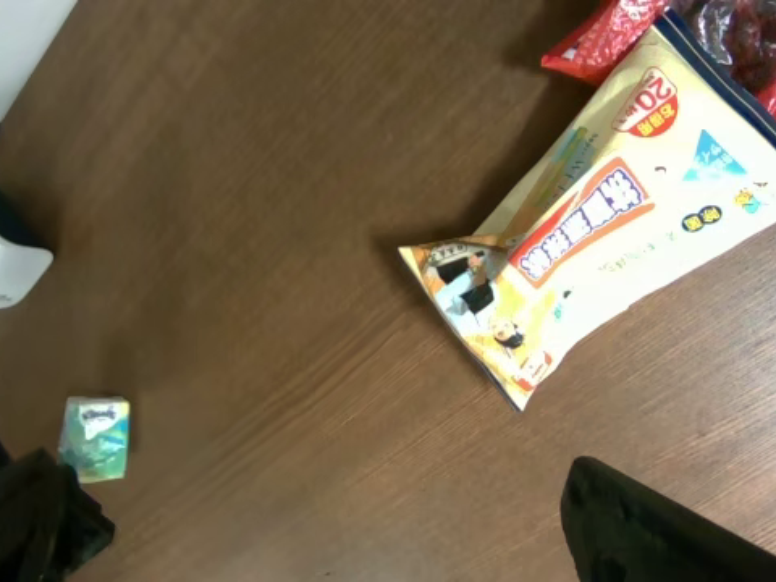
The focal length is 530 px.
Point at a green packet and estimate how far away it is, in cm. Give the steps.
Location: (94, 435)
Opposite edges: (93, 398), (93, 480)
Size in pixels = 480 − 398 = 82 px
Physical size ≈ 7.6 cm
Distance = focal length × physical size ÷ size in pixels = 530 × 7.6 ÷ 82 = 49.1 cm
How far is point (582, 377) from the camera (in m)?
0.37
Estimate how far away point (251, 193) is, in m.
0.44
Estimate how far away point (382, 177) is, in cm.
40.1
